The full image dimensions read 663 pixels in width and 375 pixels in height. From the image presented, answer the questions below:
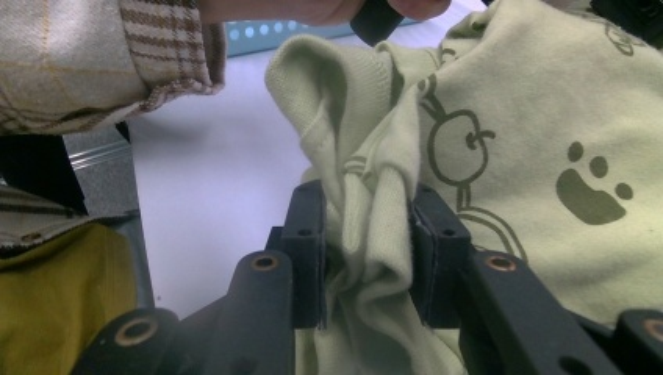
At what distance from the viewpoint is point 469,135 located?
120mm

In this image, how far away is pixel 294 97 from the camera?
96 millimetres

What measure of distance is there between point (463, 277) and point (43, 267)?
1.051 feet

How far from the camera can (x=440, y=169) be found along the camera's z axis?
12.2 cm

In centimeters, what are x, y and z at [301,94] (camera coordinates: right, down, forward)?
(-0.8, -2.6, 9.7)

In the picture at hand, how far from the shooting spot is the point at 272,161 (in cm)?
24.2

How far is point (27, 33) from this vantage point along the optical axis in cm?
18.6

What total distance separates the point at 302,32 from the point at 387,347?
34.1cm

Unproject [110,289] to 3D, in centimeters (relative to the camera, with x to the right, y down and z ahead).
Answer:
(-17.5, 8.2, 26.8)

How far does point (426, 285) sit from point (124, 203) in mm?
1120

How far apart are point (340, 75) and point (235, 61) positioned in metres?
0.278

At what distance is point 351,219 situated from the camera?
3.50 inches

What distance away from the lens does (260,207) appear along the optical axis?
21.4cm

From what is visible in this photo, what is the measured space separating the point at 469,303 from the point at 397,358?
3.4 centimetres

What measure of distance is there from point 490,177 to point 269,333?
0.332 feet

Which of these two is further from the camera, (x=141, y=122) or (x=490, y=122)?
(x=141, y=122)

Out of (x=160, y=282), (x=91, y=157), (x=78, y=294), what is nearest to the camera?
(x=160, y=282)

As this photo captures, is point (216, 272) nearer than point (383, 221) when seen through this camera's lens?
No

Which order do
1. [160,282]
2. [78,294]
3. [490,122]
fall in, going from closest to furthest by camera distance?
1. [490,122]
2. [160,282]
3. [78,294]

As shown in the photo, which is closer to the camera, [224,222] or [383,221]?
[383,221]

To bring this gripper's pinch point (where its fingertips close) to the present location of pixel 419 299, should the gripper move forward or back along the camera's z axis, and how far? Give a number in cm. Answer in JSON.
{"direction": "back", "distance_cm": 3.0}

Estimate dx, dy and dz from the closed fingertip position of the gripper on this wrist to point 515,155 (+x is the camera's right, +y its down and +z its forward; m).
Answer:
(0.058, -0.018, 0.011)

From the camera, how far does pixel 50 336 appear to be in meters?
0.227

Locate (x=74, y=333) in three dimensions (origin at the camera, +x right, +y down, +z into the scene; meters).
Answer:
(-0.178, 0.102, 0.234)

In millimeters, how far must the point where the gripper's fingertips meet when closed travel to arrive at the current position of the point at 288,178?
124

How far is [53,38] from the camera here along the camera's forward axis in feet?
0.612

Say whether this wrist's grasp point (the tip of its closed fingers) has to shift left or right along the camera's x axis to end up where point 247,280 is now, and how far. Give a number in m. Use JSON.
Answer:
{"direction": "left", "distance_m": 0.025}
